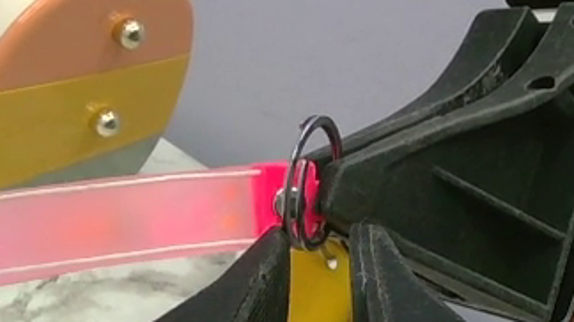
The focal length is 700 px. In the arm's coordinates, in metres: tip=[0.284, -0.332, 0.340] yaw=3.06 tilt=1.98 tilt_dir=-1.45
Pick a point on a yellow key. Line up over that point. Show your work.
Yellow key: at (310, 319)
Where the gripper would land: (311, 258)
Gap right in the picture ~ 0.007 m
Gap up in the picture ~ 0.002 m
Picture right, in the arm's axes = (cos(yaw), sin(yaw)) = (cos(3.06), sin(3.06)) = (-0.997, 0.082)
Picture up, in the arm's axes = (-sin(yaw), cos(yaw)) = (-0.082, -0.997)
Move = gap right * picture right + gap up * picture up = 0.007 * (-0.997, 0.082) + 0.002 * (-0.082, -0.997) = (-0.007, -0.001) m
New position = tip + move = (0.284, -0.332) + (-0.007, -0.001) = (0.277, -0.333) m
Length of the move = sqrt((-0.007)**2 + (-0.001)**2) = 0.007 m
Lined up before moving (within 0.02 m)? 0.007 < 0.02, so yes
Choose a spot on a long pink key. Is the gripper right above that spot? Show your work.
Long pink key: at (73, 232)
Where the gripper would land: (311, 258)
Gap right in the picture ~ -0.047 m
Gap up in the picture ~ -0.011 m (as if seen from straight overhead; perspective puts the point's pixel above the landing spot)
Picture right, in the arm's axes = (cos(yaw), sin(yaw)) = (cos(3.06), sin(3.06)) = (-0.997, 0.082)
Picture up, in the arm's axes = (-sin(yaw), cos(yaw)) = (-0.082, -0.997)
Move = gap right * picture right + gap up * picture up = -0.047 * (-0.997, 0.082) + (-0.011) * (-0.082, -0.997) = (0.048, 0.007) m
New position = tip + move = (0.284, -0.332) + (0.048, 0.007) = (0.332, -0.325) m
Length of the move = sqrt(0.048**2 + 0.007**2) = 0.049 m
Lined up (within 0.02 m)? 0.049 >= 0.02, so no
